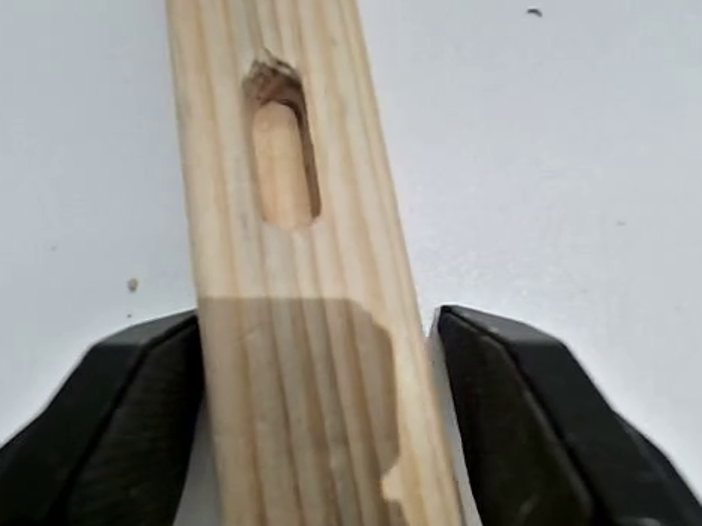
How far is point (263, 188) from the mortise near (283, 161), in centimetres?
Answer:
0.7 cm.
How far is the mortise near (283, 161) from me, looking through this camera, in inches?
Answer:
3.7 in.
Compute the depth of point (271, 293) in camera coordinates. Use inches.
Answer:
3.2 in.
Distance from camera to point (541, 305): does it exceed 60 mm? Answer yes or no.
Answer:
Yes.
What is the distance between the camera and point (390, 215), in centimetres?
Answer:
8.7 cm.
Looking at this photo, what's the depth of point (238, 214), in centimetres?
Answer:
8.4 cm.
